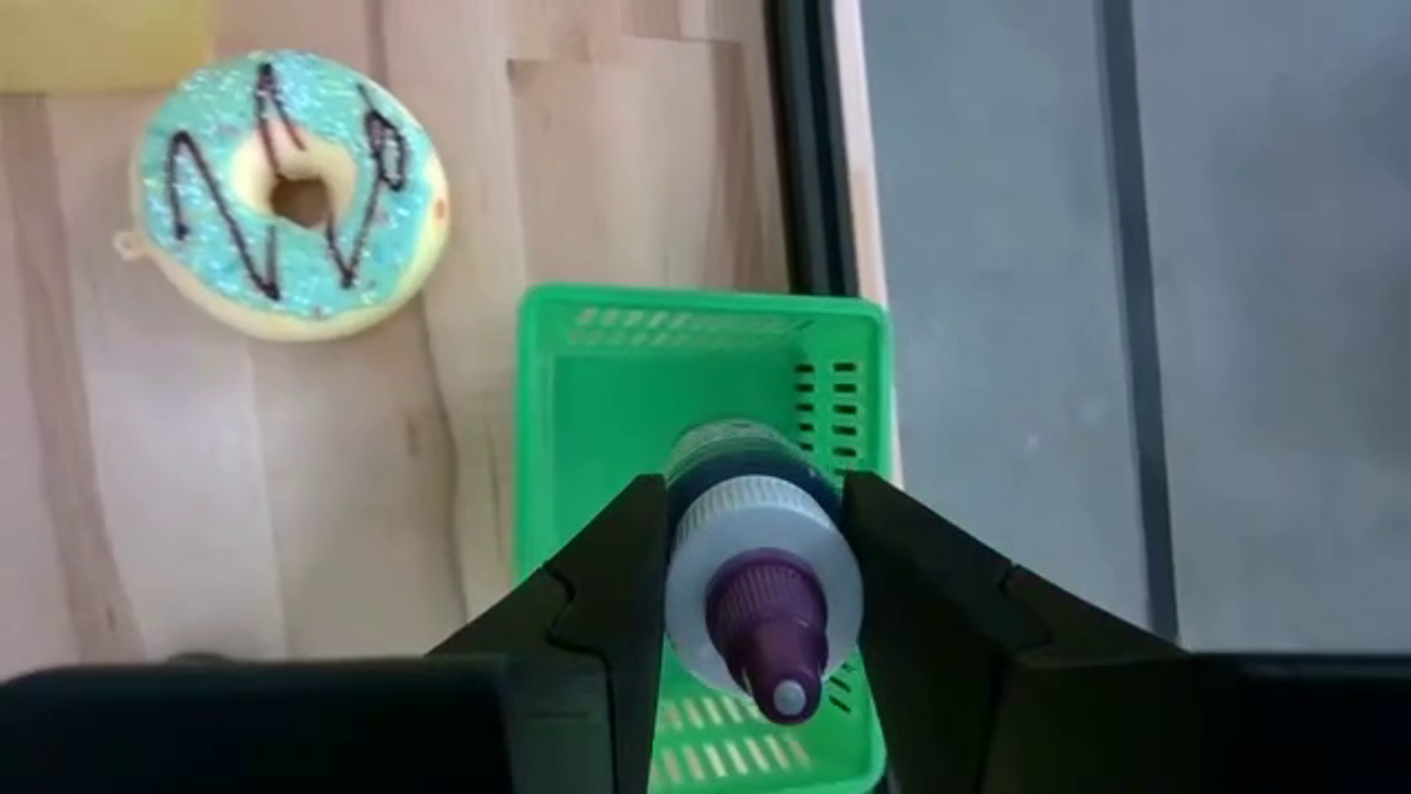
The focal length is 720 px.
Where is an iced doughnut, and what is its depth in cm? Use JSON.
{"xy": [276, 117], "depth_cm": 19.6}
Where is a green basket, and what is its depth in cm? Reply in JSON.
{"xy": [649, 362], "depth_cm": 25.4}
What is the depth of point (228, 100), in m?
0.192
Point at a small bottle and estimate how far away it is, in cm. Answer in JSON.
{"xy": [761, 574], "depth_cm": 8.7}
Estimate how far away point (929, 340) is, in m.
1.237
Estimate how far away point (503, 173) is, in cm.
24.2
